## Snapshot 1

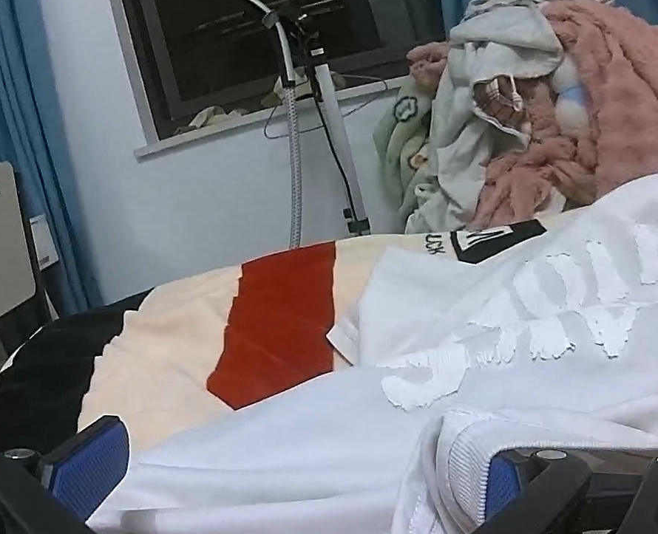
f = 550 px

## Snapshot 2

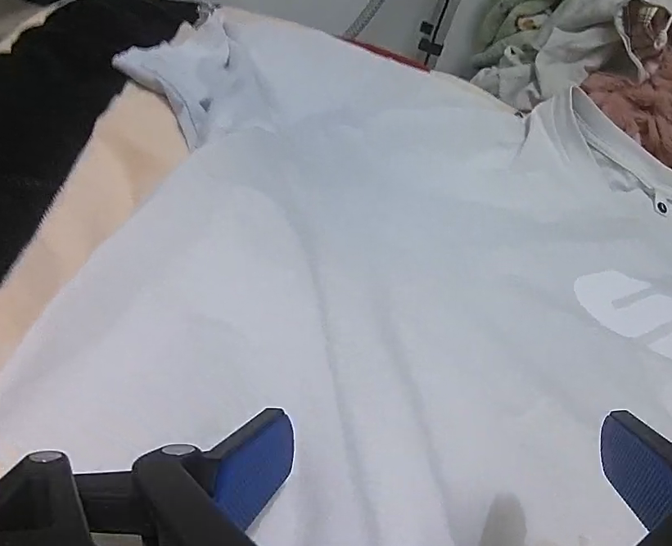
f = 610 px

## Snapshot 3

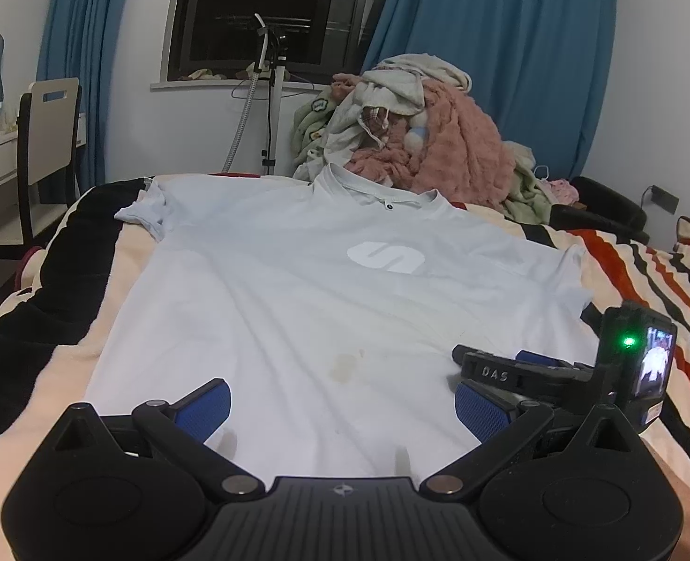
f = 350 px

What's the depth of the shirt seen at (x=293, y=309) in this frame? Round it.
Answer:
32 centimeters.
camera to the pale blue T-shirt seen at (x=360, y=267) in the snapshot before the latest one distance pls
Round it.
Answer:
29 centimeters.
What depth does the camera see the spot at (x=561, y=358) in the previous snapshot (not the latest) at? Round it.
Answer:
28 centimeters.
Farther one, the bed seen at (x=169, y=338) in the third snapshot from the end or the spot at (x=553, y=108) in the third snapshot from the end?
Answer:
The spot at (x=553, y=108) in the third snapshot from the end.
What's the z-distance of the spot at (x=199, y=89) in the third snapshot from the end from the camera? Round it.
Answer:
174 centimeters.
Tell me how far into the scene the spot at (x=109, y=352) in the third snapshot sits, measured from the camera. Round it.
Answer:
21 centimeters.
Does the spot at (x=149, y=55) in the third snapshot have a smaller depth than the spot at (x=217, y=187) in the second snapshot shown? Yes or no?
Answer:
No.
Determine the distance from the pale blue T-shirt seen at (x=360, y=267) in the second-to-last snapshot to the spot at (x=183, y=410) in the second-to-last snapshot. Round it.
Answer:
13 centimeters.
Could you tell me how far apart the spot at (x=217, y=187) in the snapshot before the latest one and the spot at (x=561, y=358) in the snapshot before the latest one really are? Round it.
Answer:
18 centimeters.
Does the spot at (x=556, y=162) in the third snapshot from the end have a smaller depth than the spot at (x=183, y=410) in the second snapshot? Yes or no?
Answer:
No.
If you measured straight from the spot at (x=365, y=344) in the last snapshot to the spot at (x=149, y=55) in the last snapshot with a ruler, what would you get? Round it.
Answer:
184 centimeters.
